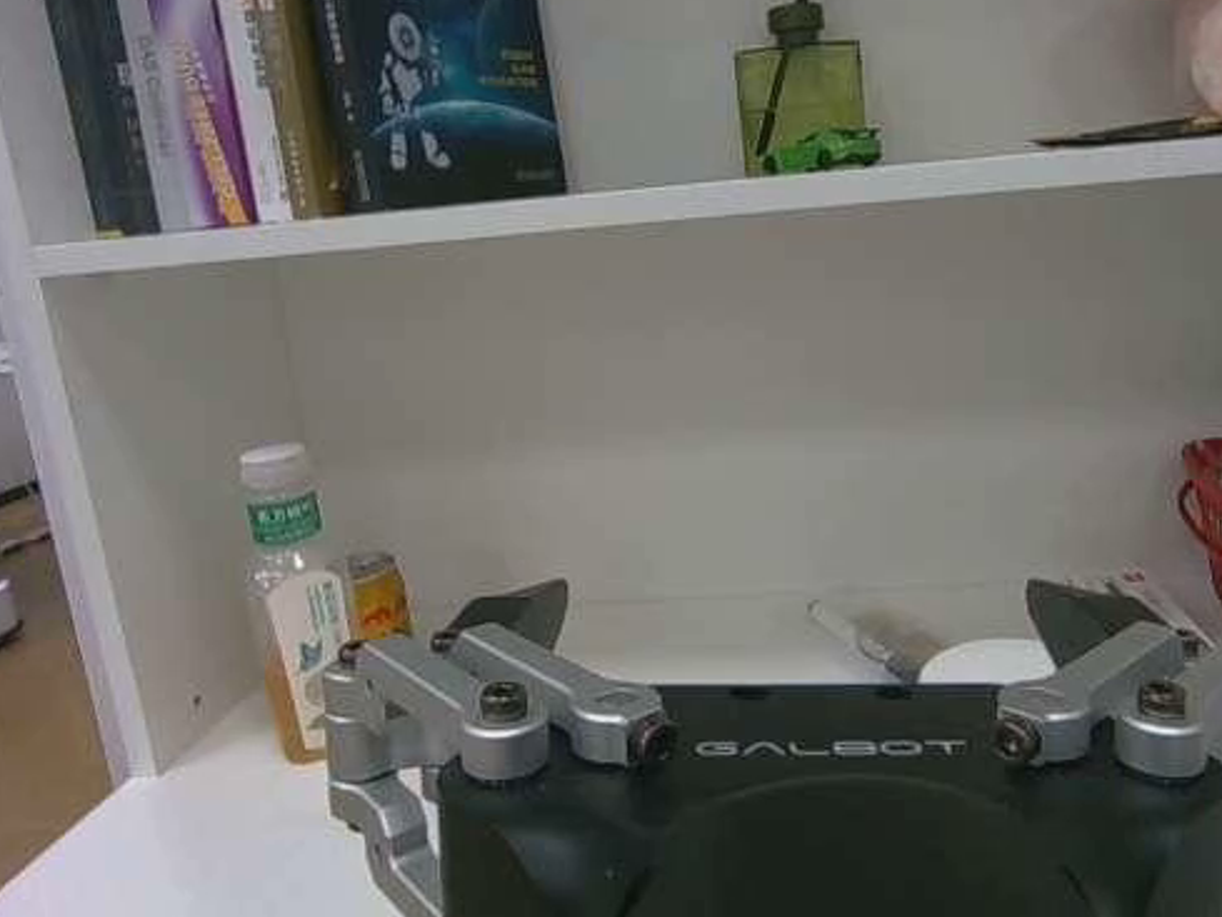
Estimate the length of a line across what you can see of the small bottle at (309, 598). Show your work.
Actual span ≈ 5.6 cm
Endpoints: (250, 611), (343, 592)
Apparent span = √((343 - 250)² + (611 - 592)²) = 95 px
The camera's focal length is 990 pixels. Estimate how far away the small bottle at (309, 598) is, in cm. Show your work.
Distance from the camera = focal length · actual span / apparent span = 990 · 5.6 / 95 = 58.4 cm
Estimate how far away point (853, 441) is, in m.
0.792
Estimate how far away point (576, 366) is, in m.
0.801
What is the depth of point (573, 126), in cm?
75.6
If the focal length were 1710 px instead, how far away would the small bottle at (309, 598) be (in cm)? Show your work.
Distance from the camera = focal length · actual span / apparent span = 1710 · 5.6 / 95 = 100.8 cm
